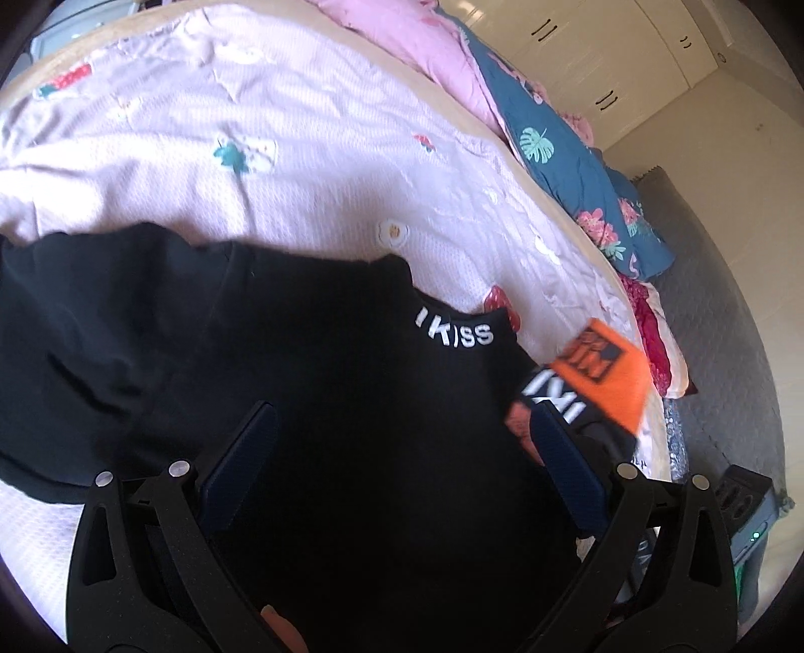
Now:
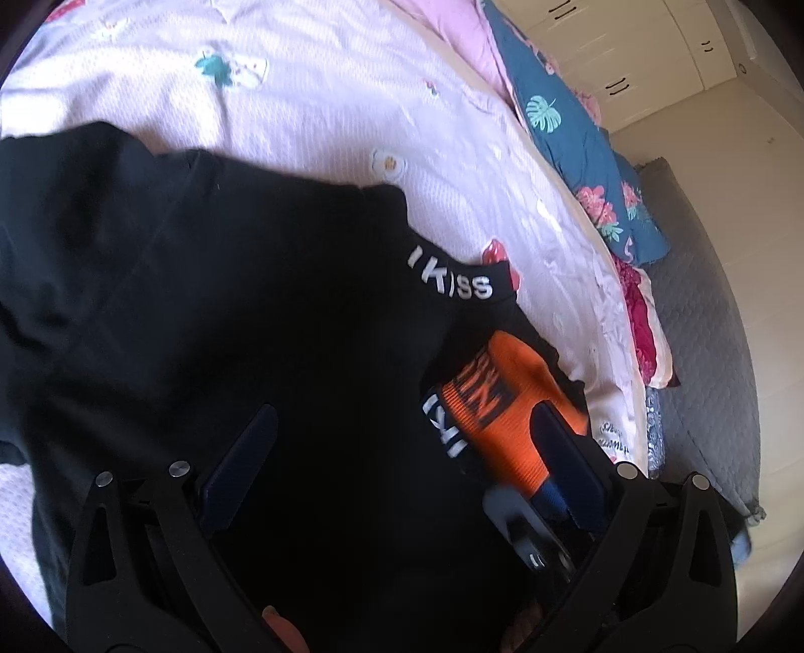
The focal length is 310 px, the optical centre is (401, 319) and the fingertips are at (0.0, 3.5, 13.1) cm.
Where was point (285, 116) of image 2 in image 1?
[299, 199]
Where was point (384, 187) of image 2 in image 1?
[389, 258]
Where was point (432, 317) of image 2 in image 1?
[442, 367]
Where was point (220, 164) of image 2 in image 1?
[252, 253]
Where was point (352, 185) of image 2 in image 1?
[362, 260]
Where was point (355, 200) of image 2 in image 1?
[366, 274]
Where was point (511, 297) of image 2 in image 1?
[512, 338]
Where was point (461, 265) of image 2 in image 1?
[463, 317]
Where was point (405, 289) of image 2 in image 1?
[416, 346]
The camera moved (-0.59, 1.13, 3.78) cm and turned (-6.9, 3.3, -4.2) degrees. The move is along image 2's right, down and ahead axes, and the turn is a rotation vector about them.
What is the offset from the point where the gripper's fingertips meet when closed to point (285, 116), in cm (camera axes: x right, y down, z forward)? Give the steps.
In image 1: (299, 199)
Lens distortion: too large to triangulate
Estimated depth ≈ 17.1 cm
Right of the camera ≈ -8.1 cm
Down from the camera ≈ -14.2 cm
From the fingertips = (right, down, depth) - fingertips = (-8.1, -14.2, 17.1) - (0.0, 3.5, 13.1) = (-8.1, -17.7, 4.0) cm
Between the fingers? no
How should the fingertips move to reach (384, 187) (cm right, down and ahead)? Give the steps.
In image 1: (389, 258)
Lens distortion: too large to triangulate
Estimated depth ≈ 19.1 cm
Right of the camera ≈ -1.1 cm
Down from the camera ≈ -8.7 cm
From the fingertips = (right, down, depth) - fingertips = (-1.1, -8.7, 19.1) - (0.0, 3.5, 13.1) = (-1.1, -12.2, 6.0) cm
Between the fingers? no
